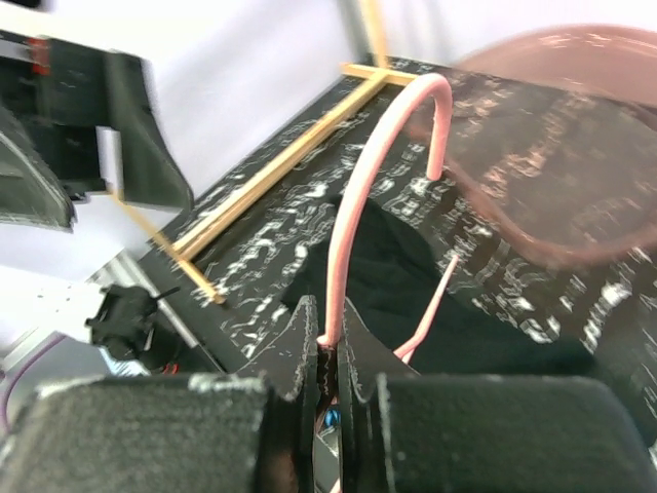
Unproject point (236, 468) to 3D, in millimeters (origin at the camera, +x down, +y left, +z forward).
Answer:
(19, 8, 35)

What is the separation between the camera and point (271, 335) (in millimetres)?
590

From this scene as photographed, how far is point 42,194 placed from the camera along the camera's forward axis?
197 millimetres

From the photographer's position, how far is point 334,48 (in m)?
0.95

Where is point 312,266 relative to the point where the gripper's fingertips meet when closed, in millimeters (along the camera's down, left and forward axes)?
(5, 30, 491)

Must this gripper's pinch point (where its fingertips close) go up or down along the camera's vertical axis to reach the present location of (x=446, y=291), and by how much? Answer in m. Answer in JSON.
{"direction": "down", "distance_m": 0.034}

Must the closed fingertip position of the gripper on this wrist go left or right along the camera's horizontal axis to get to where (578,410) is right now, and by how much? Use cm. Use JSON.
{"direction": "right", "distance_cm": 2.2}

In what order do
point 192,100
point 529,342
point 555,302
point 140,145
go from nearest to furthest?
point 140,145 < point 529,342 < point 555,302 < point 192,100

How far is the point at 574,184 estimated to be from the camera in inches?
22.88

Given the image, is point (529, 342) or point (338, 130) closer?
point (529, 342)

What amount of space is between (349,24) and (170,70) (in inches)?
17.47

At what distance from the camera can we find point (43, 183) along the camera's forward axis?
0.644ft

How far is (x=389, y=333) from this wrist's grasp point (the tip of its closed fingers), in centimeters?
31.7

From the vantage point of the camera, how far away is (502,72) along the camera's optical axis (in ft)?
2.26

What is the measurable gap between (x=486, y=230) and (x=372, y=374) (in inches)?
21.66

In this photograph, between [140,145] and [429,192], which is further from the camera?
[429,192]

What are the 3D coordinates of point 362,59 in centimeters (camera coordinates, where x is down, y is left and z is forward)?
(-47.9, -7.6, 99.9)

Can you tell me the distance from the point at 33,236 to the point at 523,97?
3.012 feet

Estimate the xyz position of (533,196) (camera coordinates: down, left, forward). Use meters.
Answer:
(-0.080, -0.297, 0.591)

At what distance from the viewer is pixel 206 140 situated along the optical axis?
83.8 centimetres

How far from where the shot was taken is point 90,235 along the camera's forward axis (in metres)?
0.78

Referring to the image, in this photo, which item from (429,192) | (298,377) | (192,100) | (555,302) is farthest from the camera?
(192,100)

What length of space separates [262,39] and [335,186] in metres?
0.36

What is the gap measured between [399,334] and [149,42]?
64.9 centimetres

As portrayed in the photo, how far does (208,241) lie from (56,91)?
545mm

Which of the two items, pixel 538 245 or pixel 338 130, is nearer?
pixel 538 245

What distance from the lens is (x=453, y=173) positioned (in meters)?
0.55
